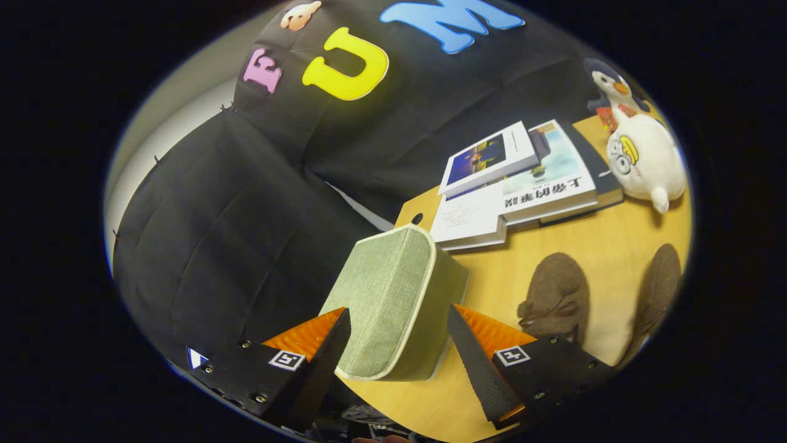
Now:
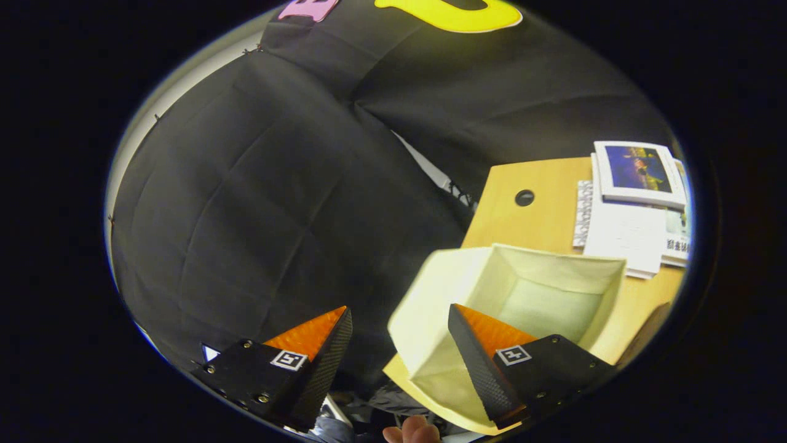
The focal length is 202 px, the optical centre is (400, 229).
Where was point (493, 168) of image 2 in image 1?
[404, 204]
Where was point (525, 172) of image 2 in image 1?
[420, 200]
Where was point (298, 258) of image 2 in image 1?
[267, 285]
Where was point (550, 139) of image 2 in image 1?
[438, 167]
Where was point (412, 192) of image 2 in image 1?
[351, 233]
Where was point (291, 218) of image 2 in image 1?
[260, 255]
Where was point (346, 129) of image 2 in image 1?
[297, 189]
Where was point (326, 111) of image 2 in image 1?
[283, 175]
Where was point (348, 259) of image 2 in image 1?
[305, 287]
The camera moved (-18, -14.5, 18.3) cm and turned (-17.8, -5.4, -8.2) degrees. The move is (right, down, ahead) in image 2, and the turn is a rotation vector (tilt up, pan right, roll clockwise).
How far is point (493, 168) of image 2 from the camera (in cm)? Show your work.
Match in image 1: (404, 204)
Lens distortion: too large to triangulate
Depth ≈ 63.5 cm
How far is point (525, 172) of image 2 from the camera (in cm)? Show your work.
Match in image 1: (420, 200)
Lens distortion: too large to triangulate
Depth ≈ 50.8 cm
